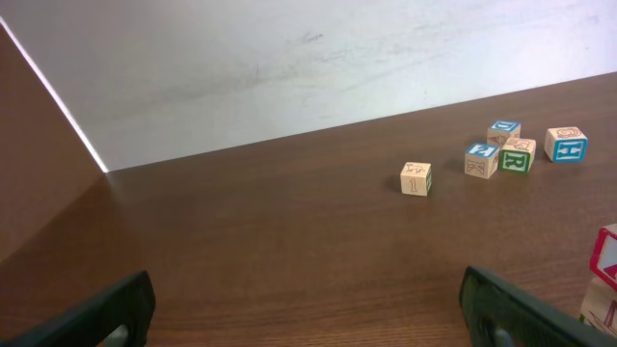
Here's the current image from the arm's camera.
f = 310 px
Along the tool axis, the green-edged block located at 515,160 sits beyond the tool tip by 27.1cm.
Horizontally, the green-edged block located at 515,160 is offset from the gripper to the right.
